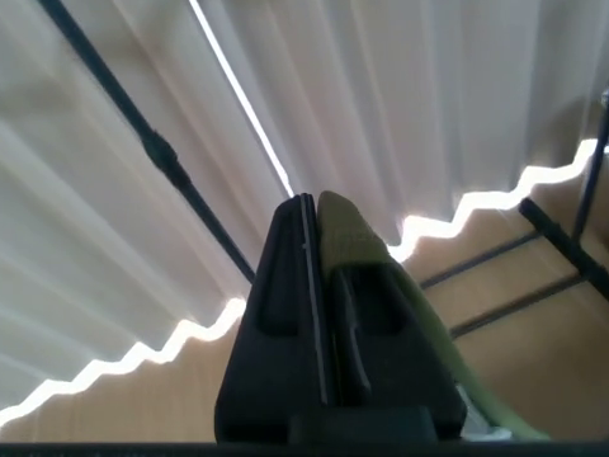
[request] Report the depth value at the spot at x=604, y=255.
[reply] approx. 1.081 metres
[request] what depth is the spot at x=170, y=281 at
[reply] approx. 1.122 metres
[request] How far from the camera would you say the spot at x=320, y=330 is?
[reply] approx. 0.088 metres
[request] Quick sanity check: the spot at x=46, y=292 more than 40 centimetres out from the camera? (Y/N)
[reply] Y
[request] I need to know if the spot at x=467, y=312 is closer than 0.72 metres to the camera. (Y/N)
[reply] N
